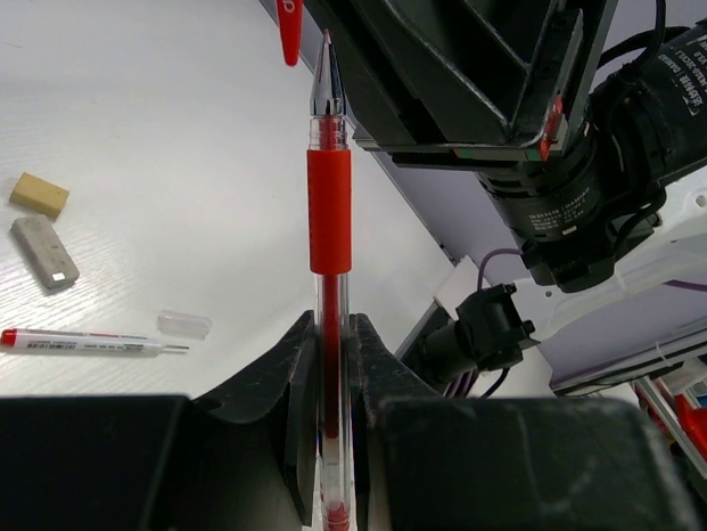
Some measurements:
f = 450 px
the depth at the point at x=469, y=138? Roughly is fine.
0.13 metres

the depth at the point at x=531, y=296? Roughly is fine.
0.47 metres

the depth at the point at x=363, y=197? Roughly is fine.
0.68 metres

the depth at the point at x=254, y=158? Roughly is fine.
0.54 metres

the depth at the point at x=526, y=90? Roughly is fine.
0.13 metres

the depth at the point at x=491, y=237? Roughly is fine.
0.79 metres

